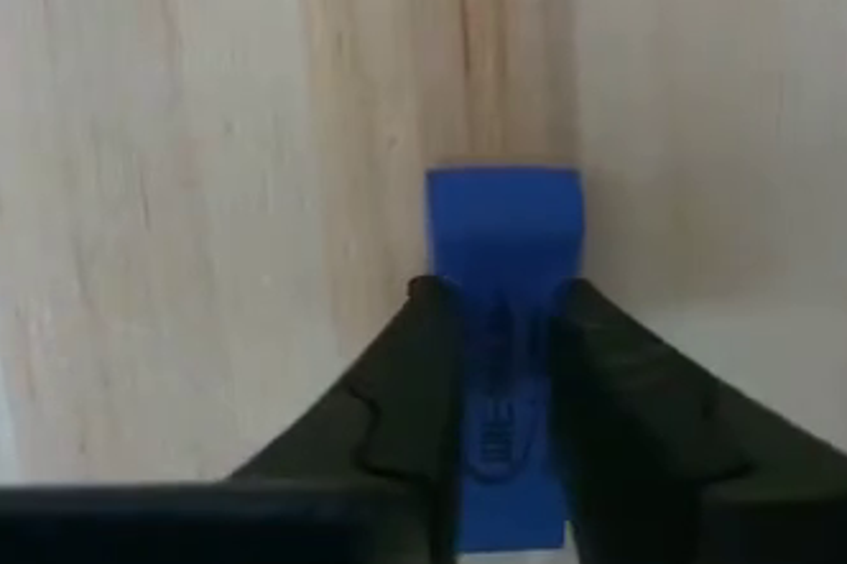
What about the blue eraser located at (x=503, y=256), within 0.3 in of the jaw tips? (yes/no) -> no
